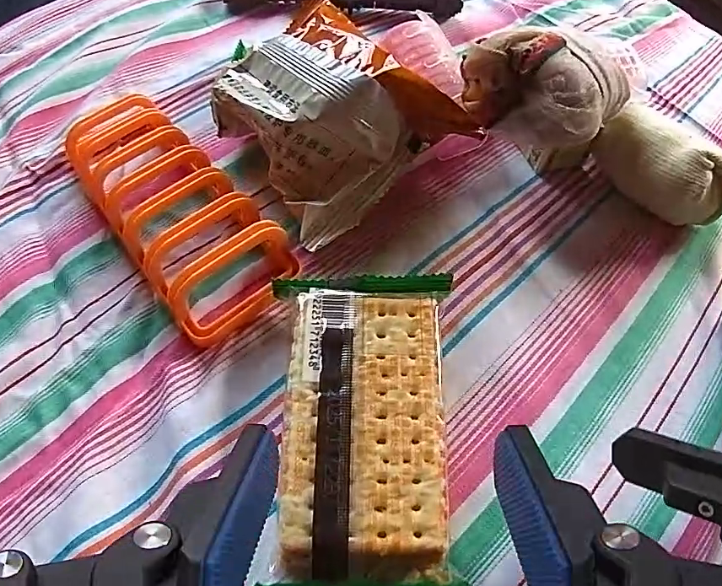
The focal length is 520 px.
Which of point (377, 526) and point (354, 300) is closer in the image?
point (377, 526)

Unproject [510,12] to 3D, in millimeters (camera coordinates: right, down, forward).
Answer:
(107, -205, 327)

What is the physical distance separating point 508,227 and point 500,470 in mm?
125

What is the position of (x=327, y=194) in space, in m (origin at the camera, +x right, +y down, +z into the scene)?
(-0.012, -0.036, 0.186)

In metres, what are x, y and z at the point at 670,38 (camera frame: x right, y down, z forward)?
(0.261, -0.220, 0.346)

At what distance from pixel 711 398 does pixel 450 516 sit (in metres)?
0.119

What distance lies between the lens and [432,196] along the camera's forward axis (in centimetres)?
21.9

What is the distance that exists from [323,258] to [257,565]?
113 mm

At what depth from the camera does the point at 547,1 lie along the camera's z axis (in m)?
0.345

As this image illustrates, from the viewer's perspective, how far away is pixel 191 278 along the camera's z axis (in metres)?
0.163

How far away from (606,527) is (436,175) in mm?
178

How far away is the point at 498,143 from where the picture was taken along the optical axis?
0.245 m

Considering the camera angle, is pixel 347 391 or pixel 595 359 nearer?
pixel 347 391

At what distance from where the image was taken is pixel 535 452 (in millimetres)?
101

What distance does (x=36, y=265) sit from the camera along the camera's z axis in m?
0.189

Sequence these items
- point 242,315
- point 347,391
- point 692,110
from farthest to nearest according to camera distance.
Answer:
point 692,110
point 242,315
point 347,391

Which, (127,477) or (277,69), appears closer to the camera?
(127,477)

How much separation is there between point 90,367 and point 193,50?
201mm

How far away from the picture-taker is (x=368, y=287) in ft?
0.566

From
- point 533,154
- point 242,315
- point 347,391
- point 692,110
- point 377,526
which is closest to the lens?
point 377,526

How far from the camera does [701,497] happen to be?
4.09 inches

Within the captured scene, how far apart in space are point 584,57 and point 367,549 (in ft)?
0.647

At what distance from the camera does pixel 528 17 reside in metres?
0.327
